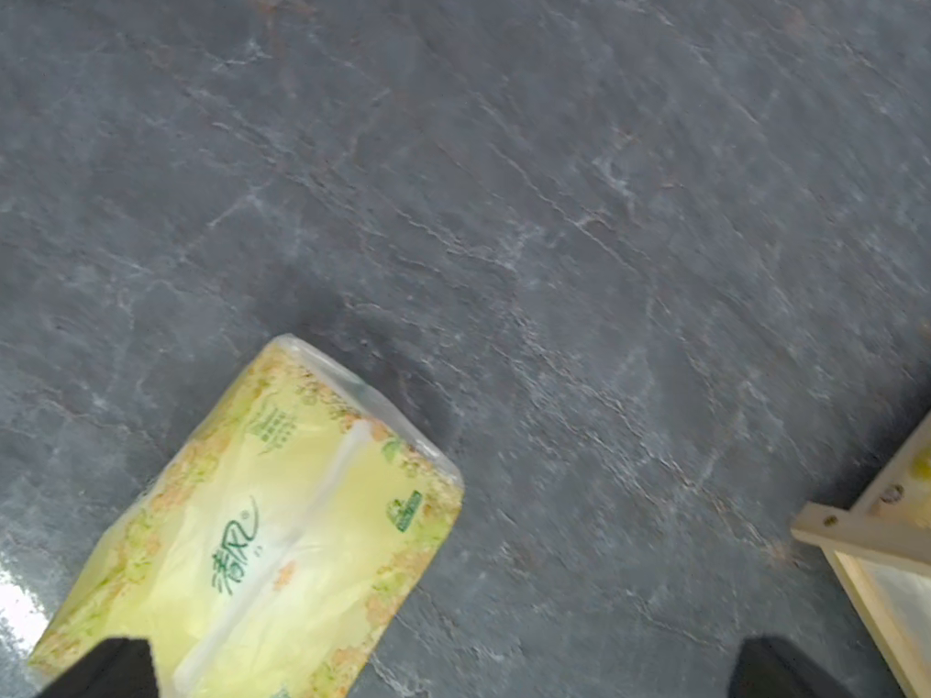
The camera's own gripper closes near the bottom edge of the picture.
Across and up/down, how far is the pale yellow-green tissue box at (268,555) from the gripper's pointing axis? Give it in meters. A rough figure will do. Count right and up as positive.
-0.06, -0.08
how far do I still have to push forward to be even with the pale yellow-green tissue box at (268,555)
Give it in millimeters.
97
